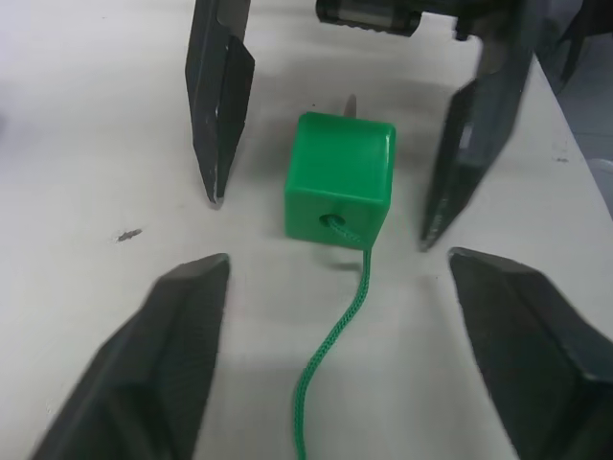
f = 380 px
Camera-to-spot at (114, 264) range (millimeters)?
114 mm
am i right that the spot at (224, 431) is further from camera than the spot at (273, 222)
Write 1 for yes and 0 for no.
0
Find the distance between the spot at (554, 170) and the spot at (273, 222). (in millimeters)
107 mm
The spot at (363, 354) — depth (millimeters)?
103 mm
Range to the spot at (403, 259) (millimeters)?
118 mm
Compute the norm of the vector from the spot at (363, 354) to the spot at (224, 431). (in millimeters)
41 mm
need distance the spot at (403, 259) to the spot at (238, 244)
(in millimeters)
52 mm
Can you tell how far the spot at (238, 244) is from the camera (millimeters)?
119 mm
